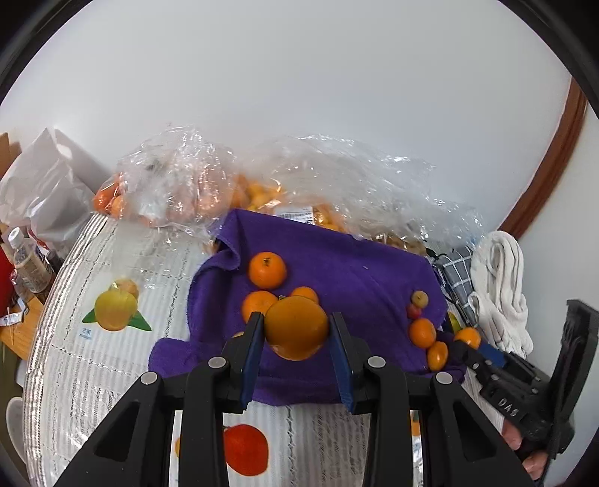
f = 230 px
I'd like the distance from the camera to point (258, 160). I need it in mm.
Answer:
I'd say 320 mm.
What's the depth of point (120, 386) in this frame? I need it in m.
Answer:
The camera is 0.142 m from point (120, 386).
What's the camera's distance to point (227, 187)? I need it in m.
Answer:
About 0.281 m.
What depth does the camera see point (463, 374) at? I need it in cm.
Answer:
21.7 cm, roughly.
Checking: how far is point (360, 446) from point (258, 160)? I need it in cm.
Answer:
Just about 38.9 cm.
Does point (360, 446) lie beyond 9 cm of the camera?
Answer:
yes
